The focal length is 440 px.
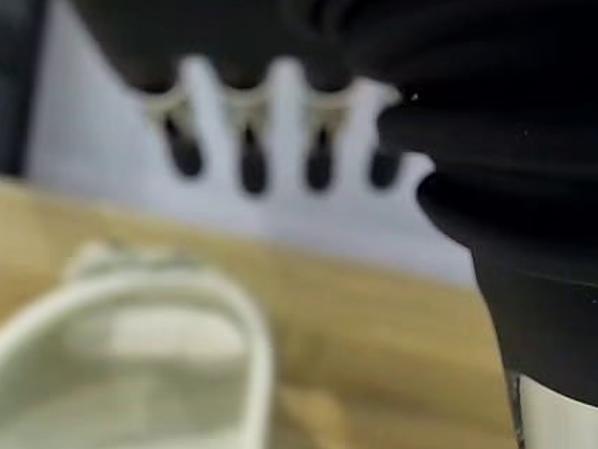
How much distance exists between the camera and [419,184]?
86mm

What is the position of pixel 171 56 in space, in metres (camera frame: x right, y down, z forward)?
(-0.028, -0.037, 0.104)

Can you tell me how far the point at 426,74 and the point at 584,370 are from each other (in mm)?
59

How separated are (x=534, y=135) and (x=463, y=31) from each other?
1.7 centimetres

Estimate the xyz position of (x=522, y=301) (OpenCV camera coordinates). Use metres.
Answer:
(0.041, 0.014, 0.080)

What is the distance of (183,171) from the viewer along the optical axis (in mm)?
171

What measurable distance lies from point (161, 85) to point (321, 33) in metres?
0.053

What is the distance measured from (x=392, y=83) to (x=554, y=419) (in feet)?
0.240

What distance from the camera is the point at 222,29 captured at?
9.6cm

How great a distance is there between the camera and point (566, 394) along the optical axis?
0.270 feet

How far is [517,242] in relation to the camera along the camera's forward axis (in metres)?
0.067

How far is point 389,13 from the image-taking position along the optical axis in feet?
0.215

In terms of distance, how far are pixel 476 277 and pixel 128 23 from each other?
8.7 centimetres

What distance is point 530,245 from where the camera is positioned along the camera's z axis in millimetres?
65

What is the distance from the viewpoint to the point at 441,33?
63mm

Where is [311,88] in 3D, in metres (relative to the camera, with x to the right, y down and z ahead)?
(0.004, -0.037, 0.127)

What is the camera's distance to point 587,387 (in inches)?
3.08
